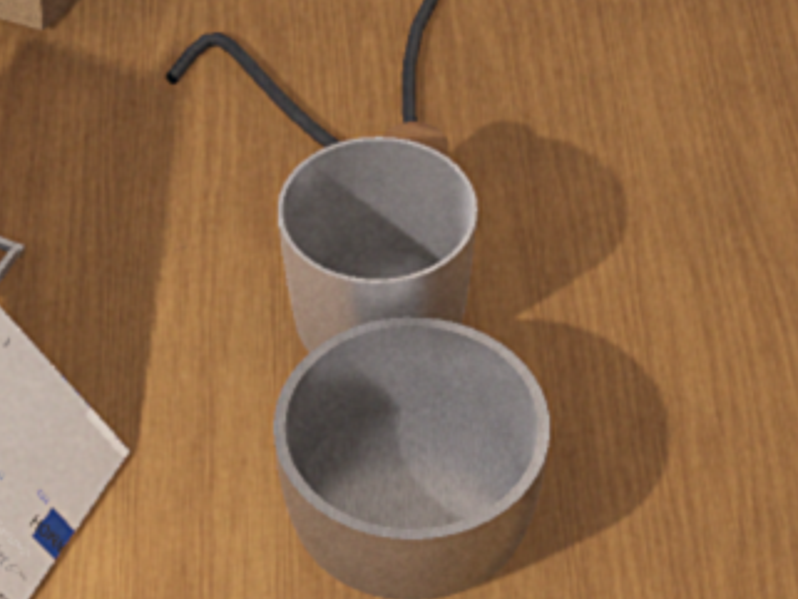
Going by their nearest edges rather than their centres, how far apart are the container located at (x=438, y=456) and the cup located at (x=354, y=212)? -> approx. 0.5cm
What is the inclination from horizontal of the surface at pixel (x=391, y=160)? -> approx. 89 degrees
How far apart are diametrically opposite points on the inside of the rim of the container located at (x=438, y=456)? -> approx. 9.5cm
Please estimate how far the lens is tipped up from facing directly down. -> approx. 41 degrees
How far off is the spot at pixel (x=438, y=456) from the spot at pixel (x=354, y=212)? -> approx. 11.9cm
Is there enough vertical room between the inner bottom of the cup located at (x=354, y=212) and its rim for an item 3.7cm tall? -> yes
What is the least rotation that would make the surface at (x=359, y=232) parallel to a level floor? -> approx. 85 degrees
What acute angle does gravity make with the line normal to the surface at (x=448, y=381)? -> approx. 85 degrees
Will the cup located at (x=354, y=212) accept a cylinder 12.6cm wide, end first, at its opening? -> no
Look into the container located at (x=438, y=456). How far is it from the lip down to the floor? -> approx. 4.7cm
